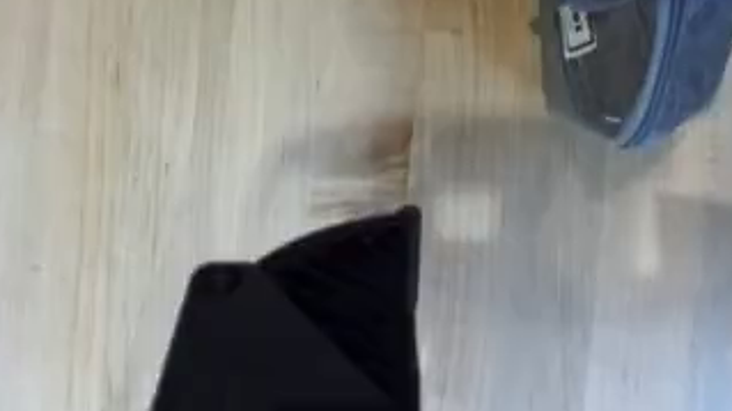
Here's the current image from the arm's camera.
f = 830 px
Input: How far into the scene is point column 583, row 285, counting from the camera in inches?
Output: 15.2 inches
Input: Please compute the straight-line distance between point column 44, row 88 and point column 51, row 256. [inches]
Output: 3.3 inches
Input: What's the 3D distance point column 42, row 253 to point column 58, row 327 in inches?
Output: 1.5 inches
